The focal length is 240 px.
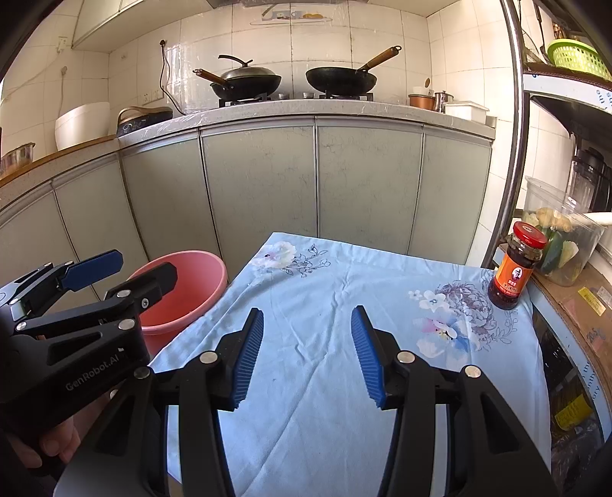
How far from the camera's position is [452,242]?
96.1 cm

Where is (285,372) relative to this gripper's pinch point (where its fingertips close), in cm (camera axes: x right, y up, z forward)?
(-2.5, -10.0, 11.3)

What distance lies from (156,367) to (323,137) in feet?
2.49

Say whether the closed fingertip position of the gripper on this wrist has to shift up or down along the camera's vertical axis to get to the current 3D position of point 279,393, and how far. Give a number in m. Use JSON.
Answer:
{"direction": "down", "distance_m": 0.114}

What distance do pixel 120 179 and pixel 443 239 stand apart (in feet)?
4.65

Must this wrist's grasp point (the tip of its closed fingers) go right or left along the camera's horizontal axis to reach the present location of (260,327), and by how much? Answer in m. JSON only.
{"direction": "left", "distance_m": 0.025}

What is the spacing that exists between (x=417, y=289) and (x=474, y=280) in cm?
12.2

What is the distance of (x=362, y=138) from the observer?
2.367 ft

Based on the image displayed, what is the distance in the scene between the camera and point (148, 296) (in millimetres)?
101

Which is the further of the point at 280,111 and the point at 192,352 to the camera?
the point at 280,111

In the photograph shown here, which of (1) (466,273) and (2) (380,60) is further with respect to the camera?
(2) (380,60)

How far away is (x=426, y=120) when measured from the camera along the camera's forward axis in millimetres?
669

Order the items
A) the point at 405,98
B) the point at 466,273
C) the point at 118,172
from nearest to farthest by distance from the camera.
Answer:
the point at 466,273, the point at 118,172, the point at 405,98

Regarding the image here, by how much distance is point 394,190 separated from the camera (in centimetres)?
82.5

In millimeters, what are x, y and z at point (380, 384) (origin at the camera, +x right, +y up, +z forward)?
(25, -45, 68)

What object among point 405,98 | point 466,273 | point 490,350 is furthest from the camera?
point 405,98

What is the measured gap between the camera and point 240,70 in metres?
0.75

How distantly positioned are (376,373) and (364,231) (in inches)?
34.34

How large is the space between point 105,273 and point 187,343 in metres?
0.16

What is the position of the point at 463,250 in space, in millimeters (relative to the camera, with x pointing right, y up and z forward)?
(780, 7, 990)

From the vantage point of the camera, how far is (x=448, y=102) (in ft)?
2.68

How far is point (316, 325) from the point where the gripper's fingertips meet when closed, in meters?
0.18

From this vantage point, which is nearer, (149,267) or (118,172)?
(149,267)

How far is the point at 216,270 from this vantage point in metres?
0.43

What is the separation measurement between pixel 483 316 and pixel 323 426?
0.29 meters

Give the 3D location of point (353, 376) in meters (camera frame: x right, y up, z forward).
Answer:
(0.052, -0.140, 0.235)

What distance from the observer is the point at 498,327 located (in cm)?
25.9
